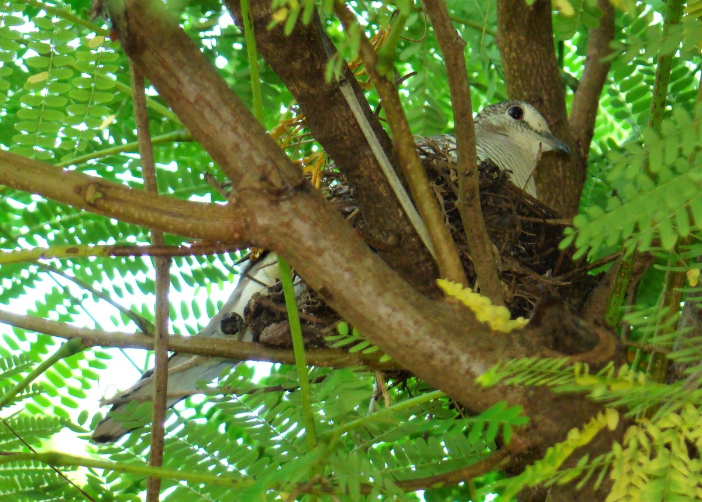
For this image, determine the depth of the twig near <209, 393>.
(A) 22.8 cm
(B) 43.1 cm
(C) 12.0 cm
(D) 6.4 cm
B
Where along the depth axis is the surface at <7, 31>, counting from the camera?
(A) 44.1 cm
(B) 24.1 cm
A
Which has more distance from the camera: the surface at <255, 272> or the thin green stem near <298, 351>?
(A) the surface at <255, 272>
(B) the thin green stem near <298, 351>
A
Identify the one closer to the camera: the shaded branch near <161, 289> or the surface at <554, 118>.
(A) the surface at <554, 118>
(B) the shaded branch near <161, 289>
B
Tell me the distance from the viewpoint to the surface at <553, 415>.
(A) 13.1 cm
(B) 37.5 cm
(C) 22.1 cm
(D) 7.7 cm
B
What's the as-the-crow-flies distance from the shaded branch near <161, 289> to the twig near <209, 393>?
(A) 5.3 cm
(B) 18.4 cm
(C) 9.9 cm
A
